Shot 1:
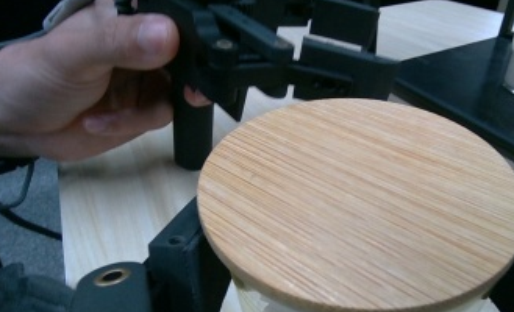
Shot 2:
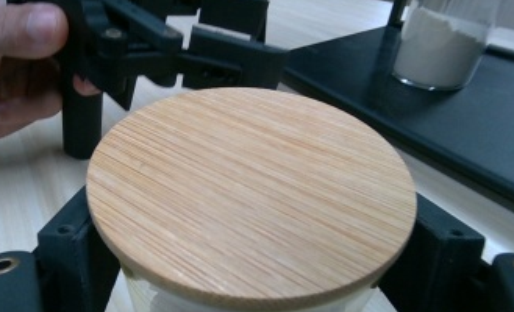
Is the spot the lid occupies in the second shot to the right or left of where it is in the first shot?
left
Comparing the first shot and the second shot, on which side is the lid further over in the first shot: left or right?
right
